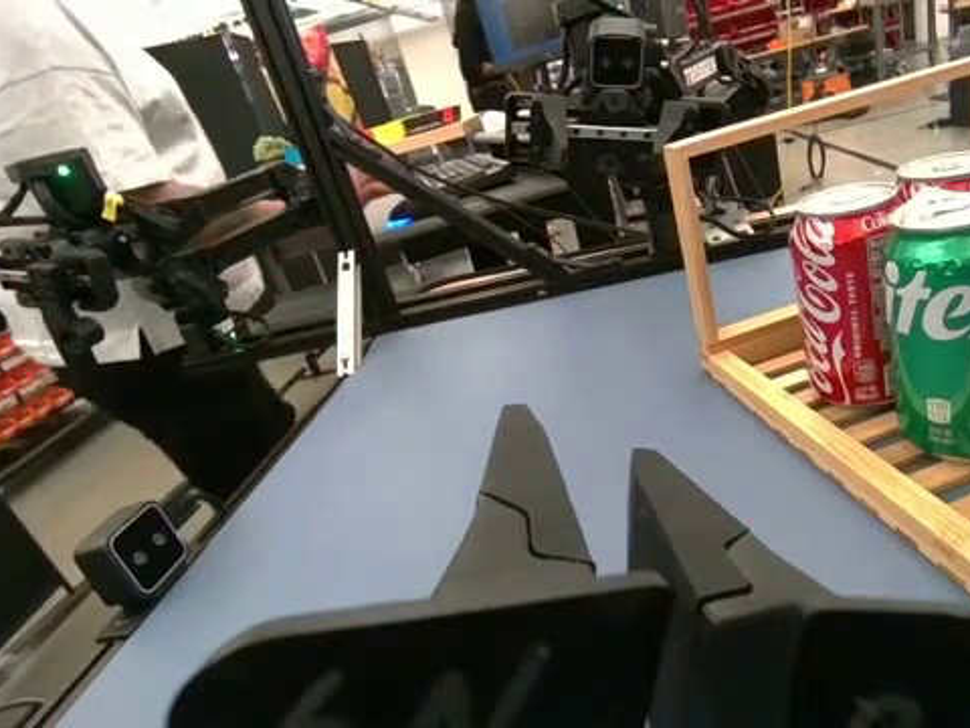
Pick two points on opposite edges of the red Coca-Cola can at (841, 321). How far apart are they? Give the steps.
Physical size ≈ 13.3 cm
Endpoints: (839, 402), (845, 184)
Size in the image = sqrt((845 - 839)^2 + (402 - 184)^2) = 218 px
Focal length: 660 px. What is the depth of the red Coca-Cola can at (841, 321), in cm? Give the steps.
Distance = focal length * physical size / size in the image = 660 * 13.3 / 218 = 40.3 cm
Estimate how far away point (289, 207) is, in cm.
88.8
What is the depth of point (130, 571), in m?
0.41
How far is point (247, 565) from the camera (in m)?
0.44
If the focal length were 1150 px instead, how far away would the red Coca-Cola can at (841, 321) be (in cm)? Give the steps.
Distance = focal length * physical size / size in the image = 1150 * 13.3 / 218 = 70.2 cm
